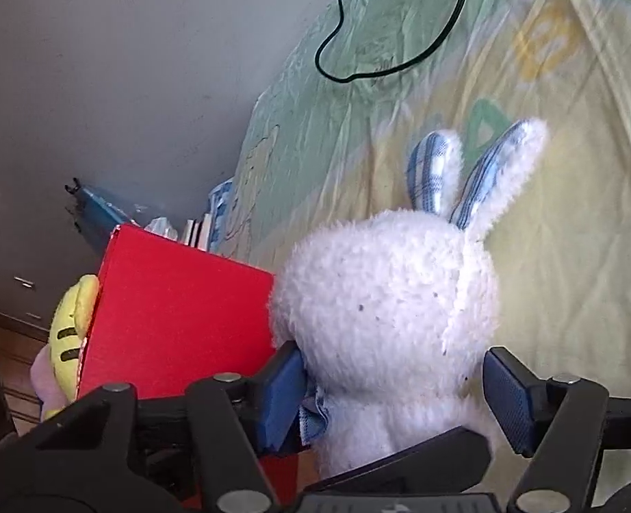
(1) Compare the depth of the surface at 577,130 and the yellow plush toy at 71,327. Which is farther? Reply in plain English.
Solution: That's the yellow plush toy at 71,327.
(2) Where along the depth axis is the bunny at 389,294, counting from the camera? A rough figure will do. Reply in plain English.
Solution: Its depth is about 122 mm.
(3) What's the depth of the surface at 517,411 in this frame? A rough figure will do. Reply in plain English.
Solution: Maybe 99 mm.
